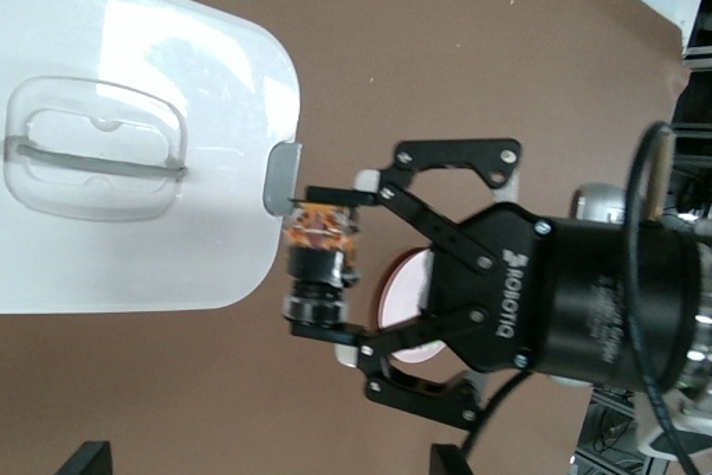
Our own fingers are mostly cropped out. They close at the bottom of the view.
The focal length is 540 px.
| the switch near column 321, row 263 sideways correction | Right: 0.02 m |
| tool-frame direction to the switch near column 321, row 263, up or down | Up |
